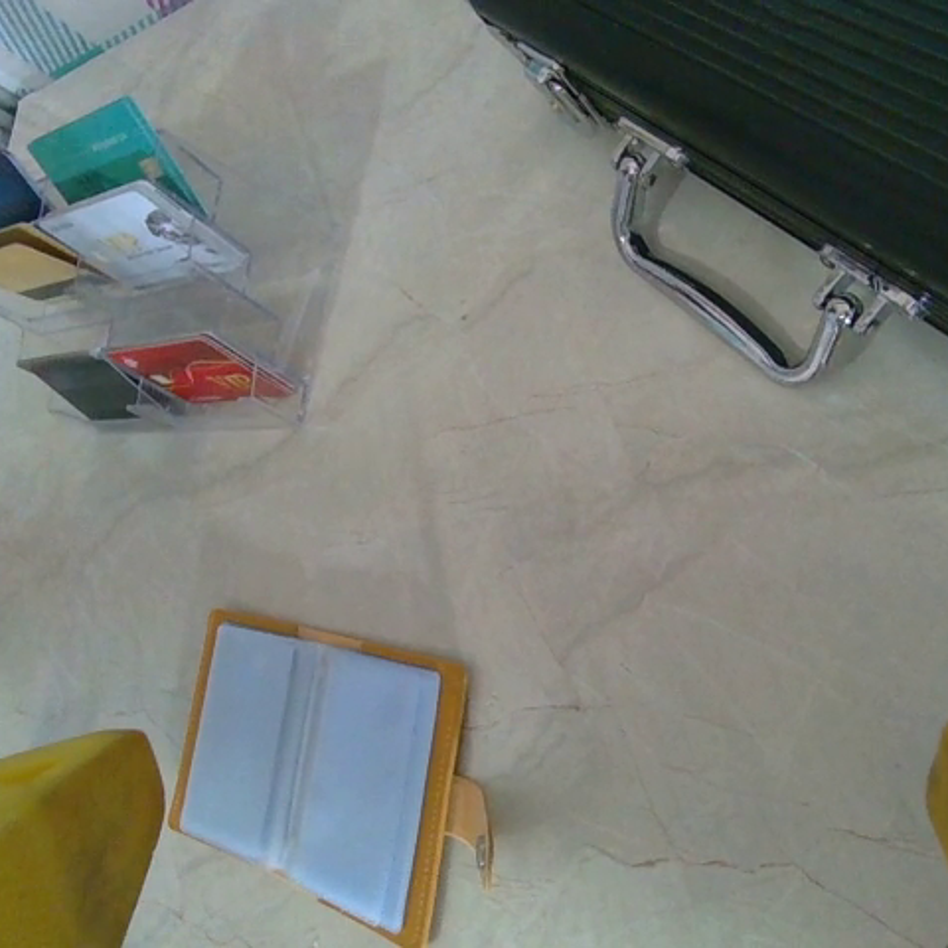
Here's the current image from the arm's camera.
Operator: Looking at this frame, how far are the fingertips from the metal handle near (725,297)?
Robot: Around 213 millimetres, I'd say.
Operator: If the hand keeps moving straight where it points, how far until the fingertips are level with the organiser near (153,297)?
Robot: Something like 317 millimetres.
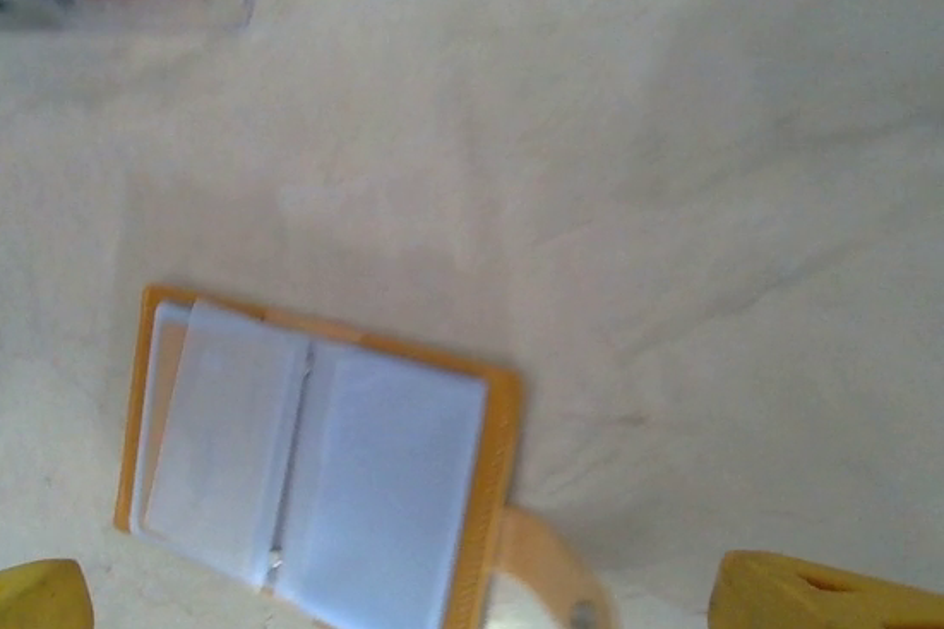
Operator: Looking at this frame, how far are the fingertips from the card holder near (312,501)?
Robot: Around 144 millimetres, I'd say.
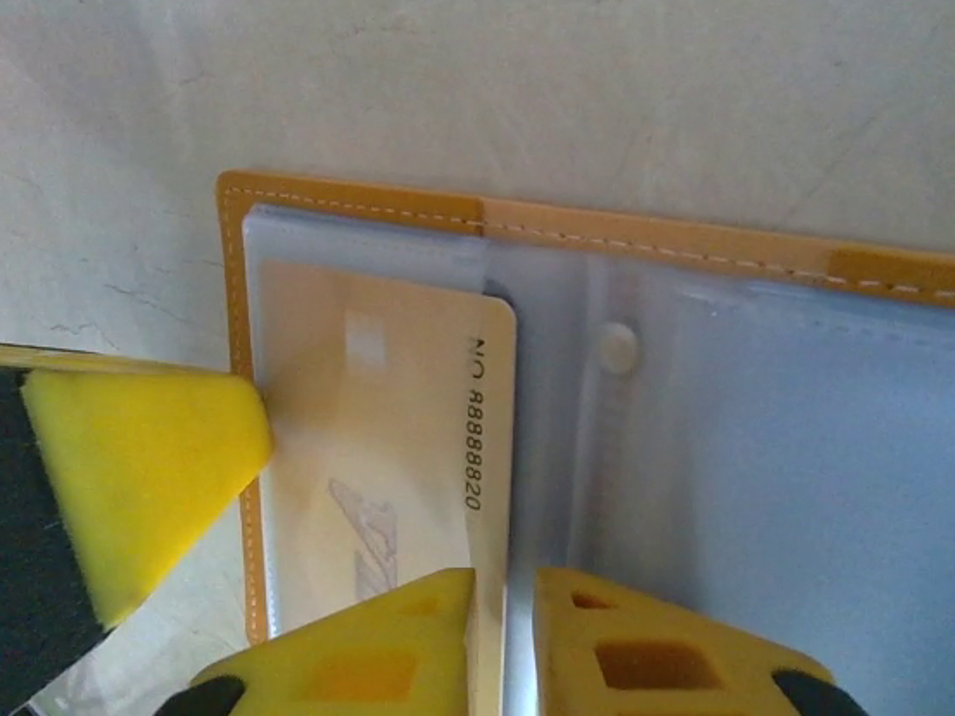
Operator: Looking at this frame, how far are the fingertips from the pale credit card near (380,433)?
Robot: Around 36 millimetres, I'd say.
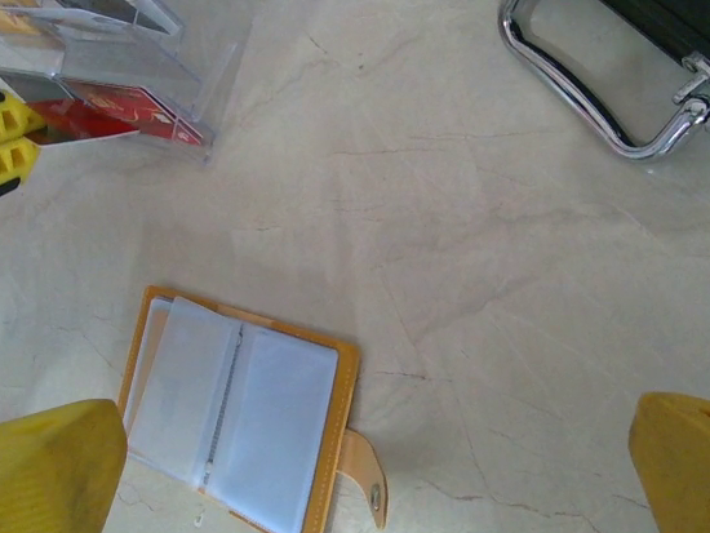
Operator: Looking at this frame, how far are the fingertips from the card holder near (238,420)?
Robot: Around 205 millimetres, I'd say.
